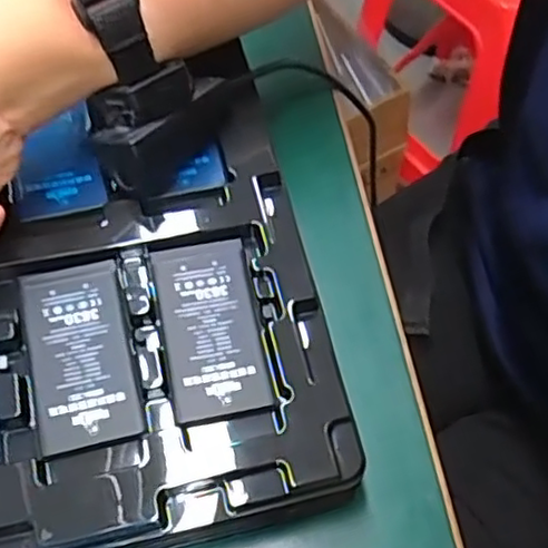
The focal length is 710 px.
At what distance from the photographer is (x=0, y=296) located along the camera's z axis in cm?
33.2

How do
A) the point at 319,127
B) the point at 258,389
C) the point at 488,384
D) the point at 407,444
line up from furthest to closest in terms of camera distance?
the point at 488,384, the point at 319,127, the point at 407,444, the point at 258,389

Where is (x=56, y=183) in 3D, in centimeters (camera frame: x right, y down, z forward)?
(-10.7, -4.4, 36.4)

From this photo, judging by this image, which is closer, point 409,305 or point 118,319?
point 118,319

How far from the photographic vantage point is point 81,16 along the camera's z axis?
1.033 feet

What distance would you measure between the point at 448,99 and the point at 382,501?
125.4cm

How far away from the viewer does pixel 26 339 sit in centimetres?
32.2

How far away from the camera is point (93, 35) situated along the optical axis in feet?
1.044

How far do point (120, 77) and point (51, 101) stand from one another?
0.033 meters

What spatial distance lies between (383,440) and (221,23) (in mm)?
219

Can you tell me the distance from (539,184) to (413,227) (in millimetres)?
197

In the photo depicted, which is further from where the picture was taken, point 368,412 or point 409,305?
point 409,305

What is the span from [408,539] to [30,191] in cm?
24.8

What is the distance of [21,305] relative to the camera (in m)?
0.328

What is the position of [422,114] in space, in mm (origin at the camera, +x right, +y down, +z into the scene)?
(305, -323, 1457)

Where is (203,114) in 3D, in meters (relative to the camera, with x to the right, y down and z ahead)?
(-0.034, -0.077, 0.358)

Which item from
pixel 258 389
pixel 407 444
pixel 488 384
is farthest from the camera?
pixel 488 384

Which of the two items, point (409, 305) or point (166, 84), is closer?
point (166, 84)

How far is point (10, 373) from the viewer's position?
0.312m

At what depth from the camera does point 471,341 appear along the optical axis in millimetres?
523

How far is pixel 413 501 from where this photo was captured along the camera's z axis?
0.329 meters

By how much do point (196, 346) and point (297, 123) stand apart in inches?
7.62

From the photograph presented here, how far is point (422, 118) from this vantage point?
1.459m
